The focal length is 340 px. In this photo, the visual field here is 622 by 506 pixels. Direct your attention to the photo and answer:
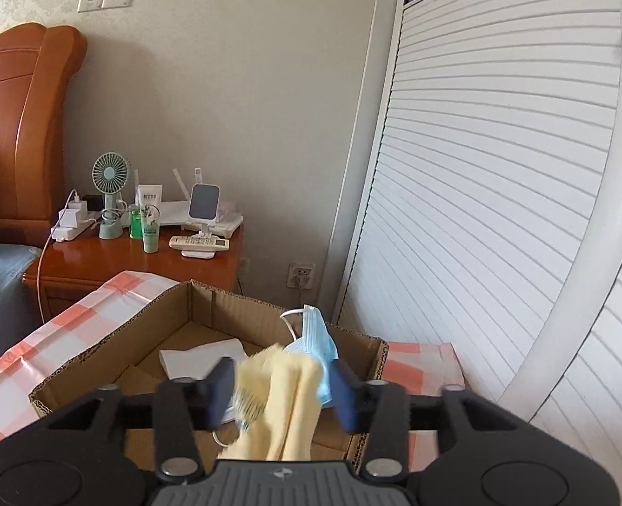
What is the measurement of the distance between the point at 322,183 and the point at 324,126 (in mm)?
166

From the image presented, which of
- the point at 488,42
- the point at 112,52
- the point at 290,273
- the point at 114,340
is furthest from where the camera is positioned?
the point at 290,273

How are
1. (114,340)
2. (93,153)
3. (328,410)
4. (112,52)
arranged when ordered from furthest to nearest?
(93,153) → (112,52) → (328,410) → (114,340)

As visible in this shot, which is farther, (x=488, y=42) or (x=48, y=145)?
(x=48, y=145)

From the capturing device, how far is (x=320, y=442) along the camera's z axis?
290 millimetres

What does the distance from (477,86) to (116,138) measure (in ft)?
2.981

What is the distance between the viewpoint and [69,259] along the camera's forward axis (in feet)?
2.077

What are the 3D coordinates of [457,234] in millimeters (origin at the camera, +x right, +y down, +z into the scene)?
(234, -33, 522)

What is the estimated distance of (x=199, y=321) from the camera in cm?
42.2

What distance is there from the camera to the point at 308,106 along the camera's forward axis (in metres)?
0.905

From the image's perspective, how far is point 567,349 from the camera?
241mm

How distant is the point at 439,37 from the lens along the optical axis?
0.573 metres

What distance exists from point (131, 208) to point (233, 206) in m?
0.275

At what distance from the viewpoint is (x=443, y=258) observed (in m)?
0.557

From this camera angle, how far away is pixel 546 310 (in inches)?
12.44

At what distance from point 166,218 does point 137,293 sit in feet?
1.272

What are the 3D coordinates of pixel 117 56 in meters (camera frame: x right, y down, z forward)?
(-0.523, -0.571, 0.749)

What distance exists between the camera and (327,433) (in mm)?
303

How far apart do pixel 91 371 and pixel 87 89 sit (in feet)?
2.922

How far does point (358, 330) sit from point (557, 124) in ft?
2.420

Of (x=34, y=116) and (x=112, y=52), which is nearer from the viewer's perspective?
(x=34, y=116)

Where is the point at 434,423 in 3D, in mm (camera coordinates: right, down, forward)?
(35, 46, 83)

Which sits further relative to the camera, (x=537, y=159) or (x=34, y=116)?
(x=34, y=116)
